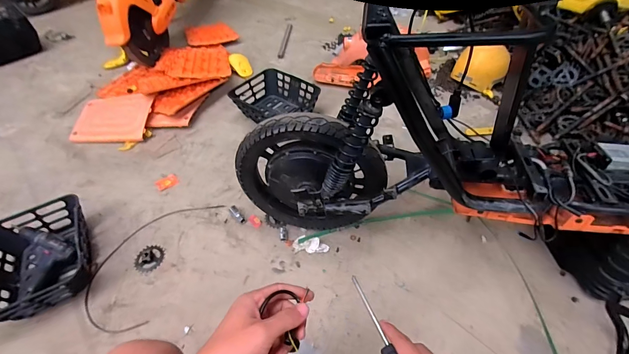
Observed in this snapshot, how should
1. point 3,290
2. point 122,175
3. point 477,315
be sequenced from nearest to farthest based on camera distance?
point 477,315, point 3,290, point 122,175

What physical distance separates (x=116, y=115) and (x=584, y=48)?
6.177 ft

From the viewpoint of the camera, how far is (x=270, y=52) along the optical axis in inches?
65.79

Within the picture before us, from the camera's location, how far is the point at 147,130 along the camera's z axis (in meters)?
1.28

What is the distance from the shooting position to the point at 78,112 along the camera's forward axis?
1.32 metres

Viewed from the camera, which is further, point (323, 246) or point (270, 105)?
point (270, 105)

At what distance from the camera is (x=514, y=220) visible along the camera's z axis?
68.8cm

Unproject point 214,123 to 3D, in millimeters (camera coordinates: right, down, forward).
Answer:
(-412, -220, 1301)

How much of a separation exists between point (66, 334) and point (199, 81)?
1019mm

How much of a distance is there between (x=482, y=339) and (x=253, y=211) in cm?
69.6

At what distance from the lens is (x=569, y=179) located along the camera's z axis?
657 millimetres

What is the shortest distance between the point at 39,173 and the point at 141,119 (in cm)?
40.2

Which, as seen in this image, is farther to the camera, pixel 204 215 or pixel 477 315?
pixel 204 215

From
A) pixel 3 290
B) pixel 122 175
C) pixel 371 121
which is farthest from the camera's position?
pixel 122 175

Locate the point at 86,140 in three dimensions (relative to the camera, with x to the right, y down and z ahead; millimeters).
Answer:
(-915, -146, 1268)

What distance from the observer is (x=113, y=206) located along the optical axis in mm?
1046

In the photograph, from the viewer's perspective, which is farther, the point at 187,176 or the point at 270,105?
the point at 270,105

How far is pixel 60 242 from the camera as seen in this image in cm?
90.3

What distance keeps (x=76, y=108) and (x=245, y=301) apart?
144.3 centimetres

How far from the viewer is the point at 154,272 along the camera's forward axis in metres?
0.90

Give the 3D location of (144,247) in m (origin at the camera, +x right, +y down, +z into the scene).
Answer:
(-0.511, 0.212, 0.950)

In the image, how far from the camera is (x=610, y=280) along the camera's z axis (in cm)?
70.6

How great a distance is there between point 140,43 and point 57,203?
944 mm
